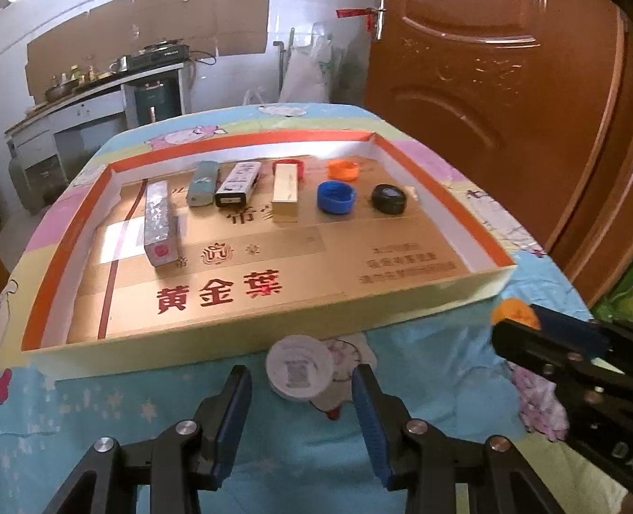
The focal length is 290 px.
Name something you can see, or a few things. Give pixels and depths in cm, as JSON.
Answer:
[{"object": "tray", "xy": [259, 333], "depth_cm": 12.2}, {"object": "black cap", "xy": [389, 199], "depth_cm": 22.3}, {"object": "white cap", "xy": [300, 366], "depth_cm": 12.3}, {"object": "blue cap", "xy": [335, 196], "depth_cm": 22.3}, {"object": "kitchen counter", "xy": [96, 98], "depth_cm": 100.6}]

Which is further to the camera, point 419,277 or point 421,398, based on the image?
point 419,277

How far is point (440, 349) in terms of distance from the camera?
14.1 cm

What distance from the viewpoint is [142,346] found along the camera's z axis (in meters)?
0.104

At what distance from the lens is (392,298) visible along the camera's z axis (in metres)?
0.134

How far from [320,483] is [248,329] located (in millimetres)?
74

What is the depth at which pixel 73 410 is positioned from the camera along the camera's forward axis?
9.2 centimetres

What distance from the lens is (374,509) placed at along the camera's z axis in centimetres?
8.1

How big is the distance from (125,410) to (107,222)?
0.173m

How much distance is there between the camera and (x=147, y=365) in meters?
0.115

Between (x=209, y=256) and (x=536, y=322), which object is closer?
(x=536, y=322)

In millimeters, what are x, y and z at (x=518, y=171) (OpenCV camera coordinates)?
(421, -195, 473)

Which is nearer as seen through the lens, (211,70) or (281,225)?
(281,225)

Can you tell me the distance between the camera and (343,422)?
0.364 ft

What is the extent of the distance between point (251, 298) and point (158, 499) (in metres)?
0.123

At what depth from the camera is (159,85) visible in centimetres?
121.4

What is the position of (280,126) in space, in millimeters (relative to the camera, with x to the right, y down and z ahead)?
(-52, -199, 401)

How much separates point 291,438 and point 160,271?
5.15 inches
